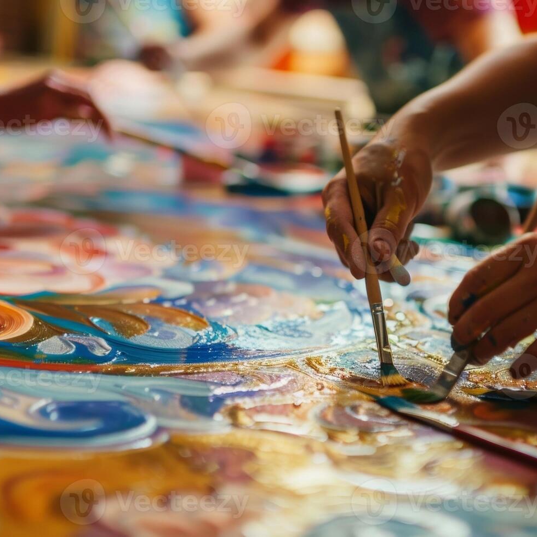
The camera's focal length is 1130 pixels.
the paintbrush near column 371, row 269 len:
184 mm
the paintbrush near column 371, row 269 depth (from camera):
745 mm
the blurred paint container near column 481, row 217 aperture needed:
52 mm
